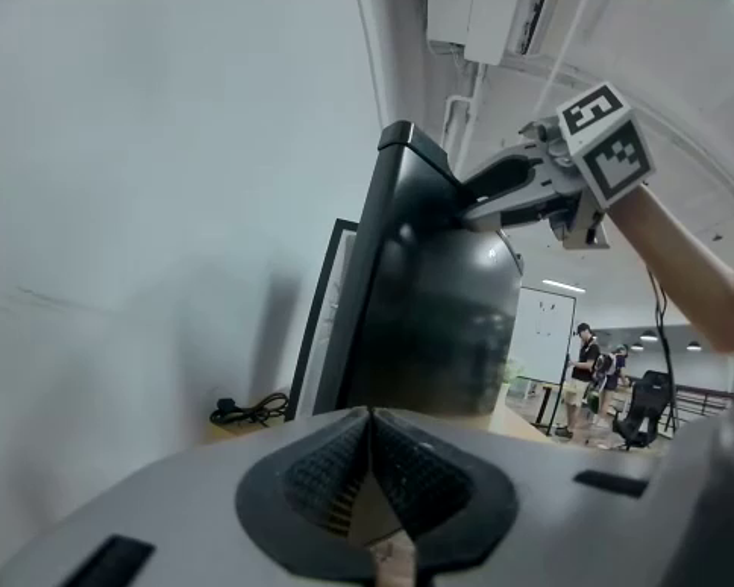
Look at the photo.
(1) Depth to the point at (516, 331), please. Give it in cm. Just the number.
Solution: 209.6
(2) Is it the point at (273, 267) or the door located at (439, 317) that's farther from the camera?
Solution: point at (273, 267)
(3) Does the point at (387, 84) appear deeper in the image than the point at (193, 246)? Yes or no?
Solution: yes
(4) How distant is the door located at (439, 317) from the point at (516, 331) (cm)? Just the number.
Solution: 240.1
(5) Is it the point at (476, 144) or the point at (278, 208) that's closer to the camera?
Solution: point at (278, 208)
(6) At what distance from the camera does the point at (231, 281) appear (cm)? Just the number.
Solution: 43.7
